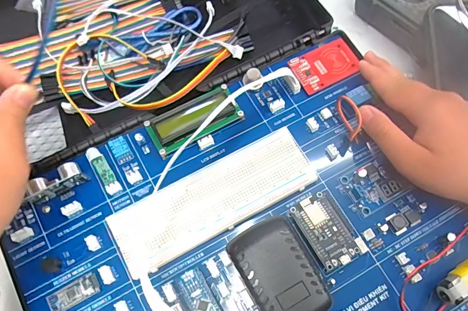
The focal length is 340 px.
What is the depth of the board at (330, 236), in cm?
27.0
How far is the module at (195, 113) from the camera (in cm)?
29.7
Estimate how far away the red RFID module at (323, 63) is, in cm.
32.1
